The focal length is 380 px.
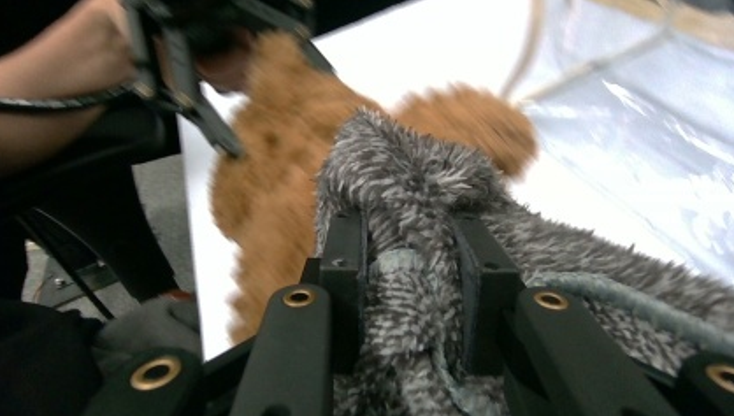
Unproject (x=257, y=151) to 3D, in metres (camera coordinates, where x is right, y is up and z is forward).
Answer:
(-0.059, 0.030, 0.203)

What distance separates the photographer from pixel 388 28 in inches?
20.29

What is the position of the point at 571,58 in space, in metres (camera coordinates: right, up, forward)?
(0.208, 0.152, 0.388)

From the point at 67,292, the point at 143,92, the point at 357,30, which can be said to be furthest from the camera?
the point at 67,292

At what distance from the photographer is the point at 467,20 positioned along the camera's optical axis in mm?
488

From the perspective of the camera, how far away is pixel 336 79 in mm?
217

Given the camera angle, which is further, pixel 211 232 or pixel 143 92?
pixel 211 232

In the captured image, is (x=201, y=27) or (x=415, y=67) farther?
(x=415, y=67)

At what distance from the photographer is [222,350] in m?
0.252

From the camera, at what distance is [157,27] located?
0.742 ft

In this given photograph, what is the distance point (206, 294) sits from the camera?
28.5cm

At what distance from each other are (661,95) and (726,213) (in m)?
0.133

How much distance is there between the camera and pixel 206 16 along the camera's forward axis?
9.13 inches

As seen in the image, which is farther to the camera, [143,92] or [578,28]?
[578,28]

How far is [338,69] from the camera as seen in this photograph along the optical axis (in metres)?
0.470

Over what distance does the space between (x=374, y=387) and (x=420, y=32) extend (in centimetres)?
49.6

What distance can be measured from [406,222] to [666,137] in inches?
11.93

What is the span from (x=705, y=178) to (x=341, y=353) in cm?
30.6

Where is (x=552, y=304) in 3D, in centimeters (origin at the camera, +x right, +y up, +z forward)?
(3.3, -1.7, 6.8)

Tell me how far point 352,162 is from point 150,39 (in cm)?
19.0

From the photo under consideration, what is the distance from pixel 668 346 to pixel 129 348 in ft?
1.325

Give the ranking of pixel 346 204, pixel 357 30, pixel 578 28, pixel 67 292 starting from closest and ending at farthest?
pixel 346 204 → pixel 578 28 → pixel 357 30 → pixel 67 292

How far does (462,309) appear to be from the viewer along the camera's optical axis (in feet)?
0.275
